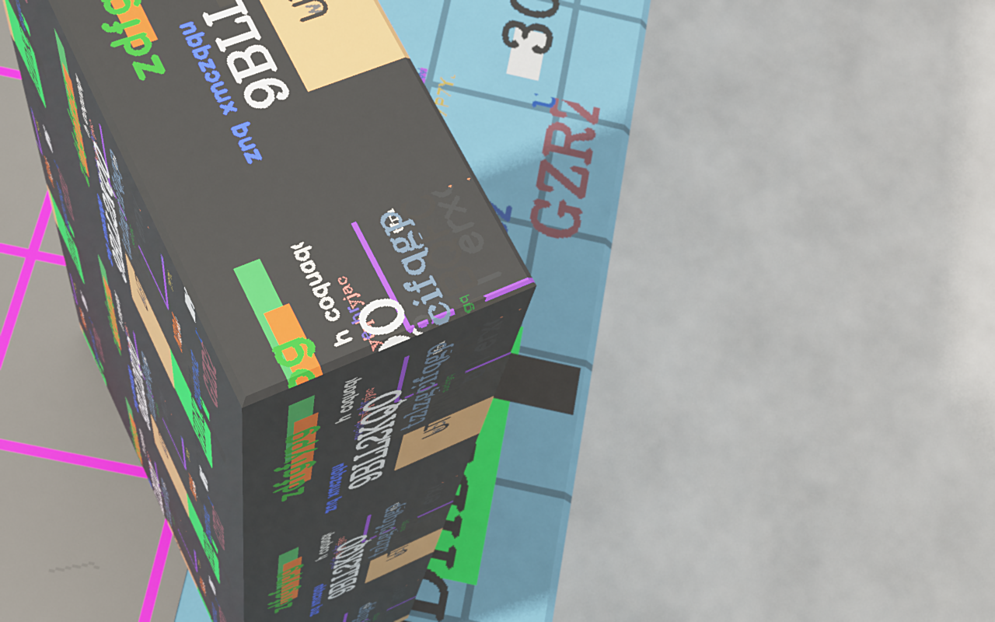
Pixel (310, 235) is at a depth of 18.4 cm.
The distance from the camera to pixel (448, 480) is 24.8 cm.
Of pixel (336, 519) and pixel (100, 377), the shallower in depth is pixel (336, 519).
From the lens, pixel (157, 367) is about 23.8 cm away.
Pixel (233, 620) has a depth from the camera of 28.2 cm.
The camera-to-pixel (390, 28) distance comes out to 19.7 cm.
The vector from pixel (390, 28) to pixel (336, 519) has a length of 7.8 cm.
